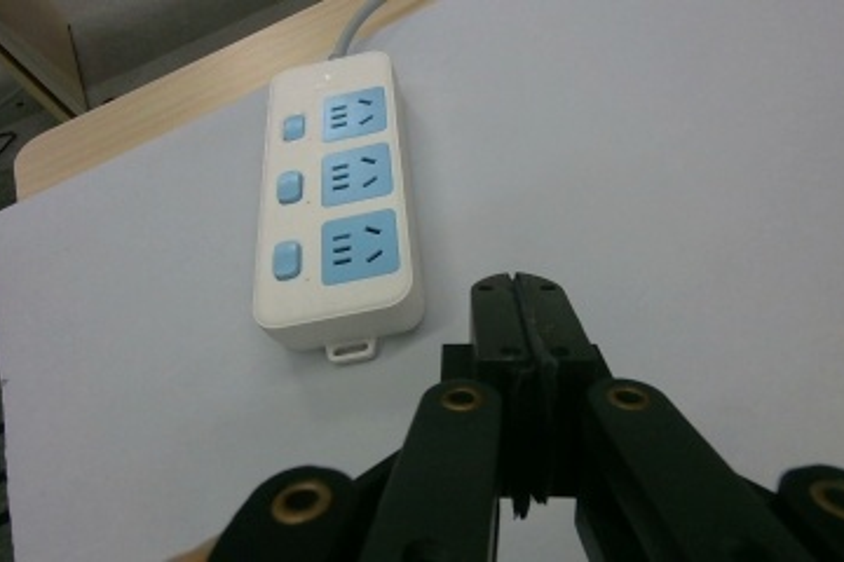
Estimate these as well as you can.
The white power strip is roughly seventy-one millimetres across.
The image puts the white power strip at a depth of two hundred fifteen millimetres.
